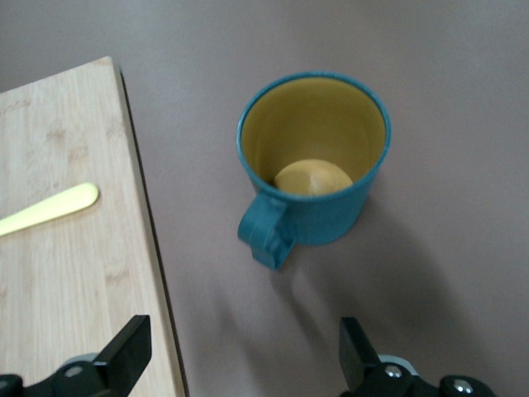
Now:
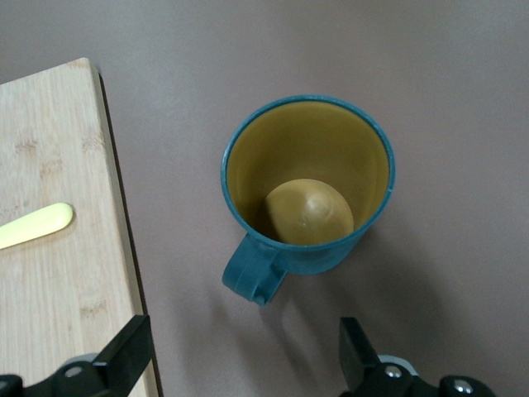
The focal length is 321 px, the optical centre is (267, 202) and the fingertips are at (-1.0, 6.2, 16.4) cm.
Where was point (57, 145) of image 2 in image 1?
[83, 134]
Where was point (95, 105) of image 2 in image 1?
[117, 97]
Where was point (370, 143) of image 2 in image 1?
[369, 112]
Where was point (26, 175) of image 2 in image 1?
[55, 160]
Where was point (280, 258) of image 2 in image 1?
[289, 220]
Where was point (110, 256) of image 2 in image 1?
[132, 230]
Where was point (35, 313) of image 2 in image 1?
[64, 281]
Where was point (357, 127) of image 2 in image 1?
[356, 99]
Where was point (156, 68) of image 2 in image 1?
[172, 65]
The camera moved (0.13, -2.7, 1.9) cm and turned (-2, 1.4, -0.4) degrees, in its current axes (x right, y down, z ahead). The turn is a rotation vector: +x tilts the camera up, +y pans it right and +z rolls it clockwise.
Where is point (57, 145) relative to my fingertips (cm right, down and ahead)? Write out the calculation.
Same point in image 1: (83, 134)
Lens distortion: small
Corrected for the turn = (83, 134) rotated by (2, -1.4, 0.4) degrees = (71, 120)
Parallax in y = 120 - 145 = -25 px
Pixels from centre = 120 - 202 = -82 px
Depth = (focal length * move down - pixels from centre * move ahead) / parallax = (321 * (-2.7) - (-82) * 1.9) / (-25) = (-866.7 - (-155.8)) / (-25) = -710.9 / (-25) = 28.4 cm
Right of the camera: about -18.8 cm
Down from the camera: about -5.0 cm
Offset = (right, down, depth) - fingertips = (-18.8, -5.0, 28.4) - (-1.0, 6.2, 16.4) = (-17.8, -11.2, 12.0) cm
Between the fingers? no
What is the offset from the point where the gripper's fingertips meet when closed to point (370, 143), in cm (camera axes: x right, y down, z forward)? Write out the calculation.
Same point in image 1: (369, 112)
Lens distortion: small
Corrected for the turn = (369, 112) rotated by (2, -1.4, 0.4) degrees = (362, 101)
Parallax in y = 101 - 143 = -42 px
Pixels from centre = 101 - 202 = -101 px
Depth = (focal length * move down - pixels from centre * move ahead) / parallax = (321 * (-2.7) - (-101) * 1.9) / (-42) = (-866.7 - (-191.9)) / (-42) = -674.8 / (-42) = 16.1 cm
Right of the camera = (x - centre x) * depth / focal length = (370 - 267) * 16.1 / 321 = 5.2 cm
Down from the camera = (y - centre y) * depth / focal length = (143 - 202) * 16.1 / 321 = -3.0 cm
Offset = (right, down, depth) - fingertips = (5.2, -3.0, 16.1) - (-1.0, 6.2, 16.4) = (6.2, -9.2, -0.3) cm
Between the fingers? no
